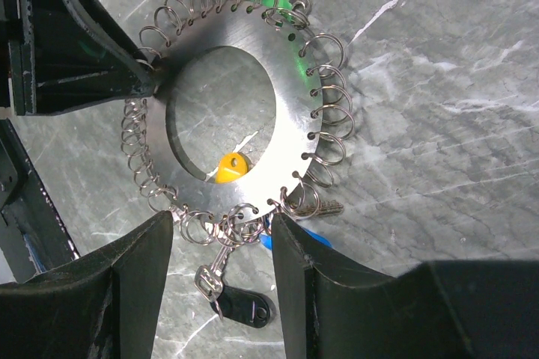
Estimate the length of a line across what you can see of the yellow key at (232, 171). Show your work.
True span ≈ 1.8 cm
Edge pixels: (232, 153), (232, 181)
Span in pixels = 181 - 153 = 28 px
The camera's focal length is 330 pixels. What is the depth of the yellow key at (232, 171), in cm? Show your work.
Depth = focal length * true span / span in pixels = 330 * 1.8 / 28 = 21.2 cm
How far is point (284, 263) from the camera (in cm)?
10.9
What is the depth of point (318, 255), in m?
0.09
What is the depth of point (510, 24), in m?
0.14
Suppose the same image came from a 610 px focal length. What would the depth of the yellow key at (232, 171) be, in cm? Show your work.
Depth = focal length * true span / span in pixels = 610 * 1.8 / 28 = 39.2 cm
